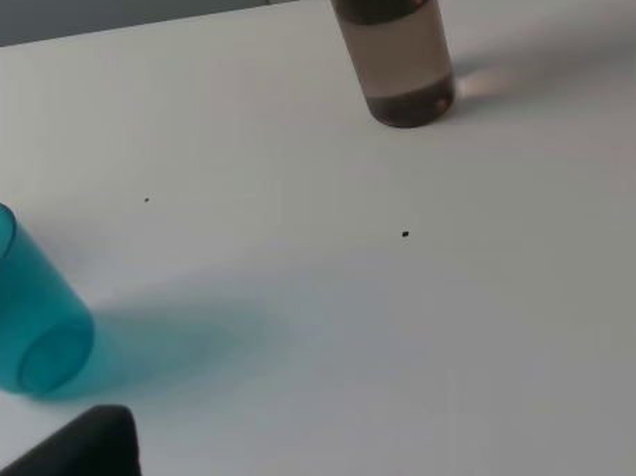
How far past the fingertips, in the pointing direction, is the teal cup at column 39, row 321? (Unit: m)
Still 0.294 m.
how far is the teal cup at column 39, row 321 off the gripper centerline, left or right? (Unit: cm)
19.9 cm to the left.
